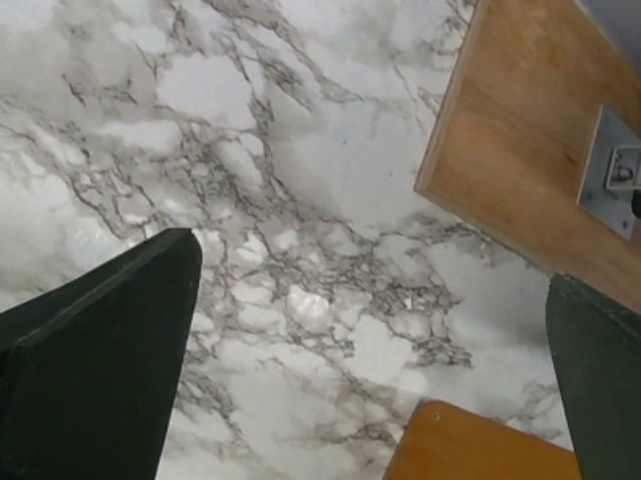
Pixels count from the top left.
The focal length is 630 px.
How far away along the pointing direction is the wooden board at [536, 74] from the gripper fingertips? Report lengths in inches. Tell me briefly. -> 13.0 in from the fingertips.
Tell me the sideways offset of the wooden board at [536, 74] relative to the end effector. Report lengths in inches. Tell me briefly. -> Best guess: 5.0 in right.
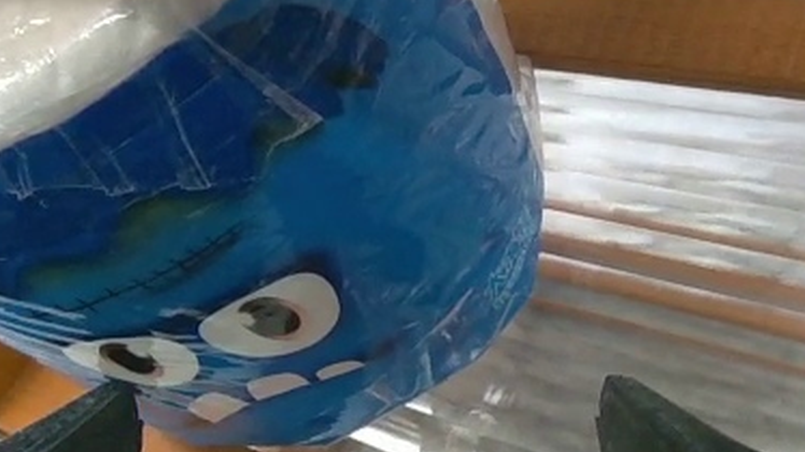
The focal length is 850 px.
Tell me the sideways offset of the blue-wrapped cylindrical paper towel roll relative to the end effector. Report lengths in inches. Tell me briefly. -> Best guess: 0.8 in left.
